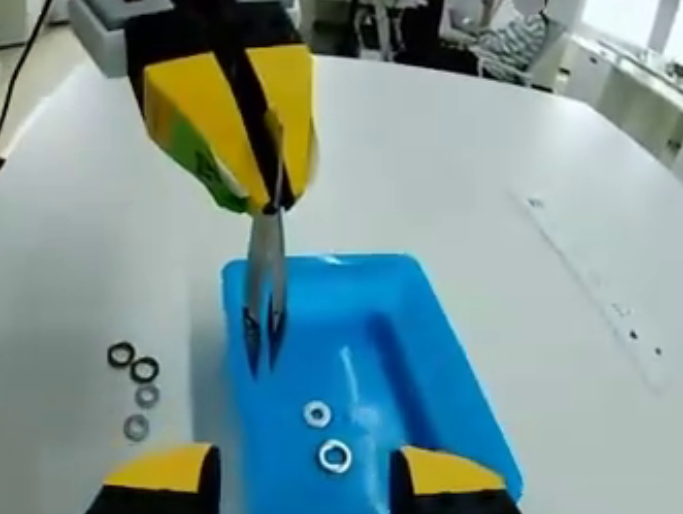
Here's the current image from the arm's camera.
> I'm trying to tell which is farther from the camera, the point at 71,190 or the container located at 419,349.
It's the point at 71,190.
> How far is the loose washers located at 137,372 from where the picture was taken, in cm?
Looks like 23.4 centimetres.
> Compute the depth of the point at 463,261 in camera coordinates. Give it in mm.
The camera is 375 millimetres from the point at 463,261.
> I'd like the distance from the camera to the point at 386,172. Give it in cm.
46.6 centimetres.
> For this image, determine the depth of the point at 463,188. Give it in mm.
I'd estimate 473 millimetres.
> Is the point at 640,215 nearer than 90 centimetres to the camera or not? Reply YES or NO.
YES.
